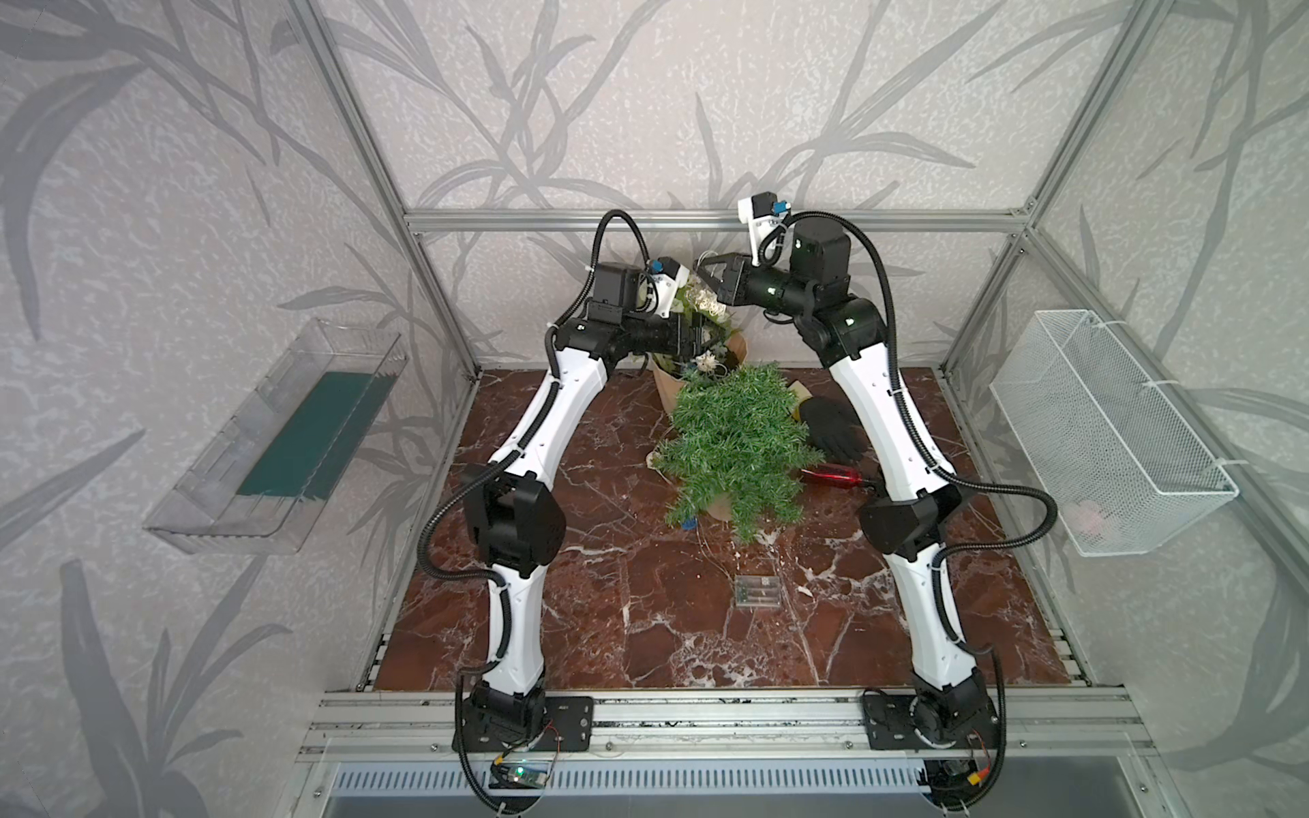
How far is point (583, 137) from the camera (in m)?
0.870
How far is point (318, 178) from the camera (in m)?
0.780
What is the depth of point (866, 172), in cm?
92.2
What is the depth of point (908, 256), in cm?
105.7
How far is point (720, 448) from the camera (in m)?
0.748
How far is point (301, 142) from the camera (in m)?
0.743
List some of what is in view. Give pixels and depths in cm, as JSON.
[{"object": "small green christmas tree", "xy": [738, 452], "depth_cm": 75.9}]
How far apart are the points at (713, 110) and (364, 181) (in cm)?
61.4
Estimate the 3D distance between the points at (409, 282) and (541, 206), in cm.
31.9
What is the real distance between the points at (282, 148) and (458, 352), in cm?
53.2
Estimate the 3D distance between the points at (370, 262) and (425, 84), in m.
0.316
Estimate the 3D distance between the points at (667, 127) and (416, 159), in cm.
45.0
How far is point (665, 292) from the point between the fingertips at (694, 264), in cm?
6.6
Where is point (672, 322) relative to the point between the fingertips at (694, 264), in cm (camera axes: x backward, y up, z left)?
-2.2, -8.0, 3.3
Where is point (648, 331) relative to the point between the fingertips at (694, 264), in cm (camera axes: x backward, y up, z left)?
-0.7, -9.7, 6.8
